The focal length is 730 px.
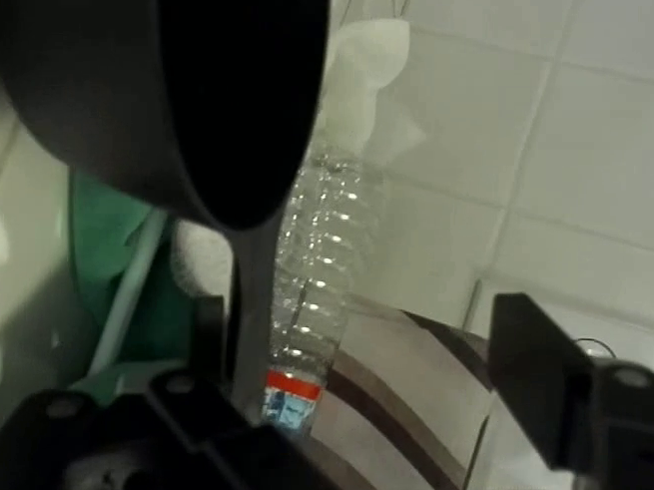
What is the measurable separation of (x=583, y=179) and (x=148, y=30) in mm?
429

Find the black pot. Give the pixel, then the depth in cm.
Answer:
[77, 27], 12.4 cm

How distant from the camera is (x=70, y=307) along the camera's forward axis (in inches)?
8.90

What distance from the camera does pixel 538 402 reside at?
0.485 ft

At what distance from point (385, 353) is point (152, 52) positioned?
10.19 inches

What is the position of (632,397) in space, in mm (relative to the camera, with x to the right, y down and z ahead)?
(48, 24, 124)

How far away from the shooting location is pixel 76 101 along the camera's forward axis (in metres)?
0.133

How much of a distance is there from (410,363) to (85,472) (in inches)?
10.27

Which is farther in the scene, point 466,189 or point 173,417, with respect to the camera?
point 466,189

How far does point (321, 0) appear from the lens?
194mm

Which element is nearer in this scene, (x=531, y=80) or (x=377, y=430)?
(x=377, y=430)

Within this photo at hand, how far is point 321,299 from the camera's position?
36.3cm

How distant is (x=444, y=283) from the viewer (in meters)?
0.496

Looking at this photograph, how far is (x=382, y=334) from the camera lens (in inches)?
14.09

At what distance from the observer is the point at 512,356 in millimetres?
160

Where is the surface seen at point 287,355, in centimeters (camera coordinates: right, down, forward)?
(-2.0, 5.3, 35.3)

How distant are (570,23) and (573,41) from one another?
0.014 metres

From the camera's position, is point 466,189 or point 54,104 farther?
point 466,189
